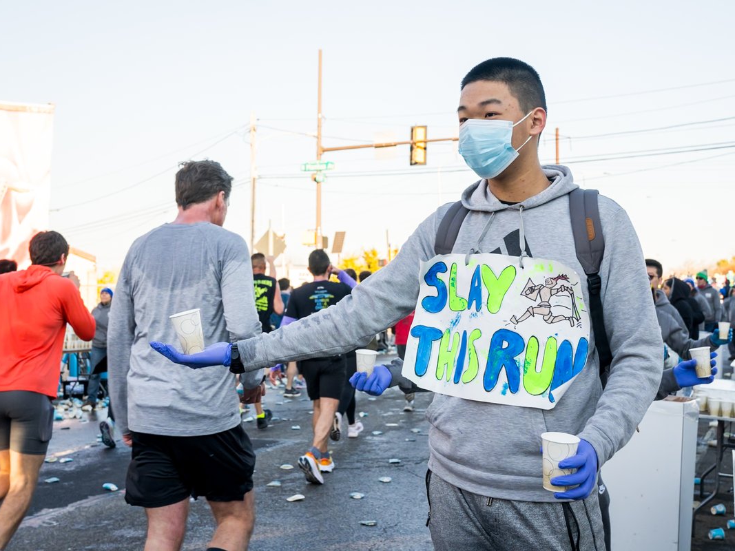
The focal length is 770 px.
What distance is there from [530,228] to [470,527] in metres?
0.89

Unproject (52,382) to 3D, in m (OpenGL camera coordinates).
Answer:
(-1.99, -0.68, -4.87)

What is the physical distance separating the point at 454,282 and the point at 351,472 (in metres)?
5.71

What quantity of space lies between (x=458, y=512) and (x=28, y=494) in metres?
3.42

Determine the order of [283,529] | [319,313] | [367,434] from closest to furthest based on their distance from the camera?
[319,313] → [283,529] → [367,434]

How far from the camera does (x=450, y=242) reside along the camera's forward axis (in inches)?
95.3

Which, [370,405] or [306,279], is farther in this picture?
[306,279]

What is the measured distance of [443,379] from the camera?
7.62 ft

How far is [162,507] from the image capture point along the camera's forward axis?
11.6ft

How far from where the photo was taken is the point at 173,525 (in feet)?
11.6

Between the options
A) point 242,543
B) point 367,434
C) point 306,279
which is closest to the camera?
point 242,543

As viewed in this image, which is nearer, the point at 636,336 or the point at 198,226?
the point at 636,336

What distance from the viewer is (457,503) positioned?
2.24 meters

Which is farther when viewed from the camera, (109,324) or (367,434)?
(367,434)

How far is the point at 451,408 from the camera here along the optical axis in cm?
228

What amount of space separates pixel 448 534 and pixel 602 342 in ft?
2.36

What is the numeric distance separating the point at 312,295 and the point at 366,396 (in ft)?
19.4

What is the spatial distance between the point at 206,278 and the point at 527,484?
209cm

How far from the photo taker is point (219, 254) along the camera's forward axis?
3.75 metres

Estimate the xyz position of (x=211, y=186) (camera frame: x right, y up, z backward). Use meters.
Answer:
(-0.80, 0.46, -3.93)

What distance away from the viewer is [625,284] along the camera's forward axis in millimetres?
2111

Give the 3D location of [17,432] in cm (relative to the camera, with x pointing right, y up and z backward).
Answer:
(-214, -96, -471)

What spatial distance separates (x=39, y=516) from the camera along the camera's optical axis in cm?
628
